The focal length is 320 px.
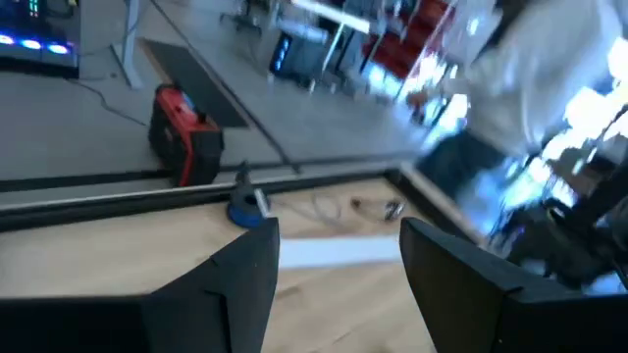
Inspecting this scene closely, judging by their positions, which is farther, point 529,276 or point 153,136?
point 153,136

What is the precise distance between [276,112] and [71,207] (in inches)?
106.53

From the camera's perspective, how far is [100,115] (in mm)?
1831

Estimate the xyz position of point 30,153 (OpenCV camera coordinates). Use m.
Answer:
(-1.289, -0.118, 1.419)

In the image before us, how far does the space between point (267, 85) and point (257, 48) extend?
918 millimetres

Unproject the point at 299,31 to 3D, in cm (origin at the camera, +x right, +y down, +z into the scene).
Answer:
(-18.7, -166.8, 357.3)

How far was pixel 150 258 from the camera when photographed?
40.4cm

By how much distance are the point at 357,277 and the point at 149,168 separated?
58.90 inches

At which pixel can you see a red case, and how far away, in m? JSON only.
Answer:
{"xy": [186, 132], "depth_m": 1.463}

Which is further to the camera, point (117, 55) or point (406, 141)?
point (406, 141)

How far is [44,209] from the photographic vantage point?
37.6cm

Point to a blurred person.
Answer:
(519,108)

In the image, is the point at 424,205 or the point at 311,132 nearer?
the point at 424,205

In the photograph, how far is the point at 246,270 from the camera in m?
0.069

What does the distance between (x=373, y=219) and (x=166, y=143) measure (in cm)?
134.4

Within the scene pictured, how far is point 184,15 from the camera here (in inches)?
157.80

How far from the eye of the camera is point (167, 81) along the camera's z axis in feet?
8.229

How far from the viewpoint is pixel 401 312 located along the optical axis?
534 millimetres

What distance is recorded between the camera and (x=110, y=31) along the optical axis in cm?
267.9
